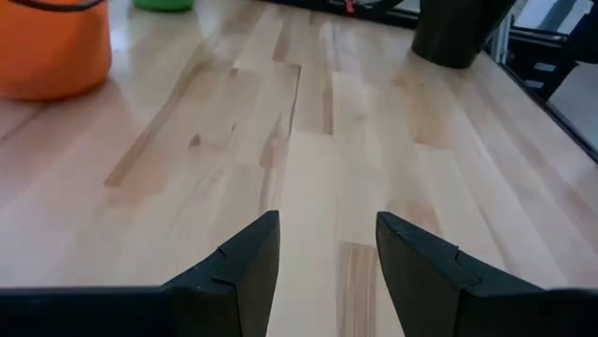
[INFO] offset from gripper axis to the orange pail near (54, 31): left by 205 mm; up by 78 mm
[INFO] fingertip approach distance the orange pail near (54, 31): 162 mm
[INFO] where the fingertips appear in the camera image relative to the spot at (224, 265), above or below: above
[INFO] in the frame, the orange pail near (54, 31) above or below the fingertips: above
